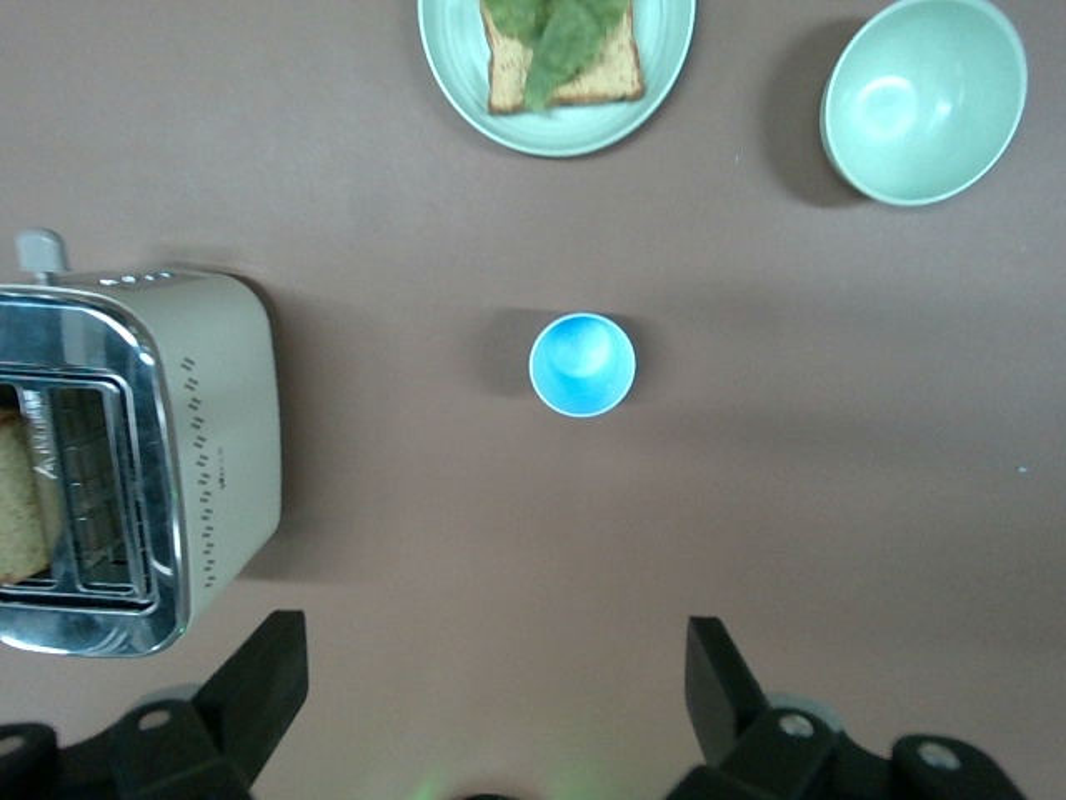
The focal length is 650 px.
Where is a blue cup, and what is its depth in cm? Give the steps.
Position in the image: (583, 359)
Edges: (530, 365), (635, 365)
Apparent span = 635 - 530 = 105 px
Actual span: about 8.1 cm
Distance = focal length * actual span / apparent span = 650 * 8.1 / 105 = 50.1 cm
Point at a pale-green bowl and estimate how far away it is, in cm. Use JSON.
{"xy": [923, 100], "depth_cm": 47.9}
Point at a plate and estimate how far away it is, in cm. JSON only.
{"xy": [660, 59], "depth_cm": 48.0}
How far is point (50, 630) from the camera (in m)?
0.432
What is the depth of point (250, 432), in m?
0.500
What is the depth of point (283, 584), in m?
0.622
